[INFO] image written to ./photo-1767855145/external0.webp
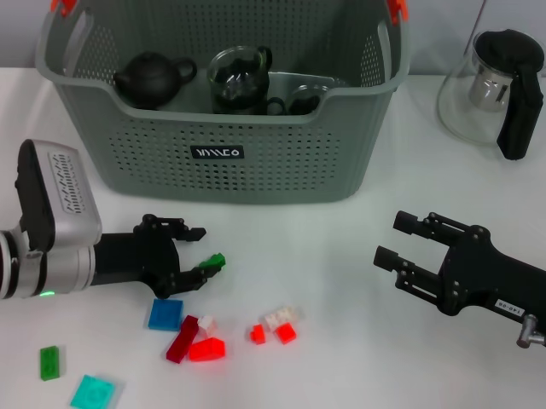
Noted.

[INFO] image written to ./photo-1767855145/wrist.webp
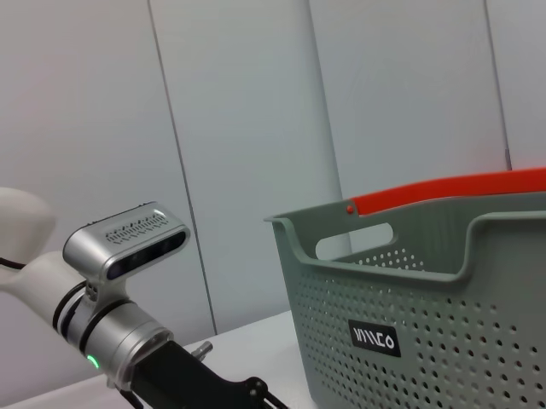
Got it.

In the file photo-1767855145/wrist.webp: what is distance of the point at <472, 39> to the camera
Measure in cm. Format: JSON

{"value_cm": 59.5}

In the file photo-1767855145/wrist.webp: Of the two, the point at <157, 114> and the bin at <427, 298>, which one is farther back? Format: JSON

{"value": "point at <157, 114>"}

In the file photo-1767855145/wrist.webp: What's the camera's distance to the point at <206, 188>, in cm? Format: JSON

{"value_cm": 86.9}

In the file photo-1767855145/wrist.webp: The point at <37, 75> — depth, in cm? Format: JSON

{"value_cm": 76.4}

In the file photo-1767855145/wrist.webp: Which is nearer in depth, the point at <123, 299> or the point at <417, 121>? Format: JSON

{"value": "point at <123, 299>"}

